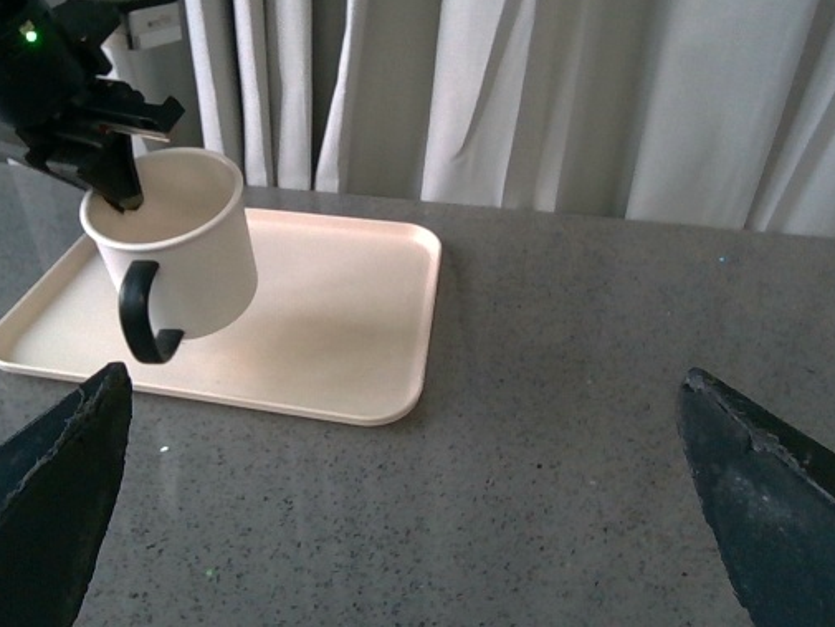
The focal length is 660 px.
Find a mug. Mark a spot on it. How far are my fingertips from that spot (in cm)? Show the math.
Where the fingertips would meet: pixel (402, 385), depth ≈ 10.0 cm
Mug: pixel (179, 262), depth ≈ 35.9 cm
Forward = object depth − fingertip depth = 35.9 − 10.0 = 25.9 cm
Right of the fingertips ≈ -10.1 cm
Down from the fingertips ≈ -0.9 cm
Total distance = √(forward² + right² + down²) = √(25.9² + (-10.1)² + (-0.9)²) = 27.8 cm
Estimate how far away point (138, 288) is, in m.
0.345
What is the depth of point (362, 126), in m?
0.611
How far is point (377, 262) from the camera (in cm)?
55.3
